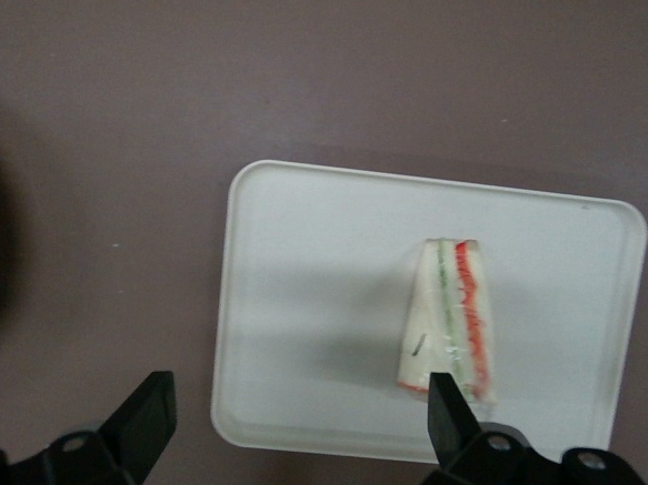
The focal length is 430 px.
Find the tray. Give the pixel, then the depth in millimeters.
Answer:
(313, 246), 392 millimeters

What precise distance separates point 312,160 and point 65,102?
0.222 metres

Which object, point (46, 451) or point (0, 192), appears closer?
point (46, 451)

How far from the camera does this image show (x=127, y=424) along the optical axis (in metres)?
0.116

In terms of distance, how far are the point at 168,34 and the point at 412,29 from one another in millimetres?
213

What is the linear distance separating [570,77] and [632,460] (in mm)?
374

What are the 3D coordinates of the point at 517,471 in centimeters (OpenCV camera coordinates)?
(4.3, 5.1, 9.4)

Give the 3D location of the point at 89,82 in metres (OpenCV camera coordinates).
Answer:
(-0.204, -0.139, 0.379)

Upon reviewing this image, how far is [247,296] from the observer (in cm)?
39.7

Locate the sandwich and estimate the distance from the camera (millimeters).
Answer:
[451,317], 378 millimeters

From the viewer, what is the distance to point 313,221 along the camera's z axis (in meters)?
0.389

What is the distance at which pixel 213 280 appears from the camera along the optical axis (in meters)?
0.397

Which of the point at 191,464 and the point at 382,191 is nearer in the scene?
the point at 382,191

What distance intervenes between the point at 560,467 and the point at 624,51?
41.4 centimetres

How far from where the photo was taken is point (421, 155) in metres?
0.384

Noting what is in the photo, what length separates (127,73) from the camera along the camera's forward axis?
378 millimetres

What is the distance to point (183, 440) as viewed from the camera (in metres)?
0.414

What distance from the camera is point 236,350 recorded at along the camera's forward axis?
0.402 meters
